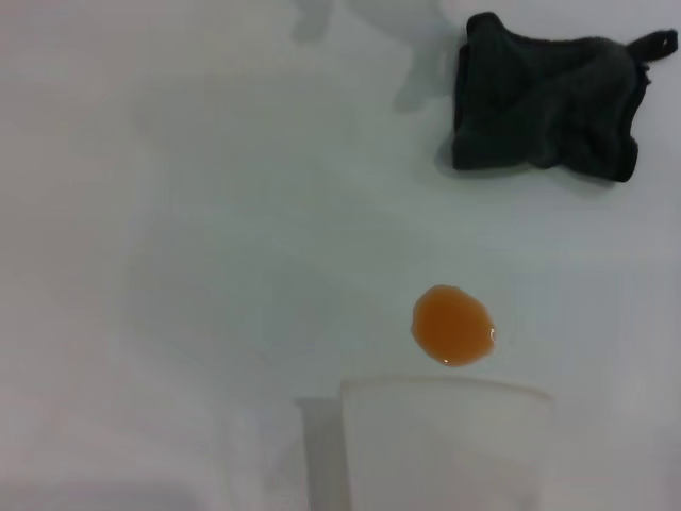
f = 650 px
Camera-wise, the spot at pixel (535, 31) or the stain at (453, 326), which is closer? Of the spot at pixel (535, 31) and the stain at (453, 326), the camera is closer to the stain at (453, 326).
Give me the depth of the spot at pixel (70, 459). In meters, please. Measured from the camera, the spot at pixel (70, 459) is 0.228m away.
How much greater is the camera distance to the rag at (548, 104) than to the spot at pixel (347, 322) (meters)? In this image, the rag at (548, 104) is behind the spot at pixel (347, 322) by roughly 0.053m.
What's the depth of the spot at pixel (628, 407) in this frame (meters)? The camera's distance to the spot at pixel (628, 407) comes out to 0.285m.
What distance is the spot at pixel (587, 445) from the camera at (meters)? By my estimate, the spot at pixel (587, 445) is 0.273m from the camera.
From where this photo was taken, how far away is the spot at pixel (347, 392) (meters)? The z-distance from the camera to the spot at pixel (347, 392) is 0.261m.
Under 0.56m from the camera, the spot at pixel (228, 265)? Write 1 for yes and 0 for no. 1
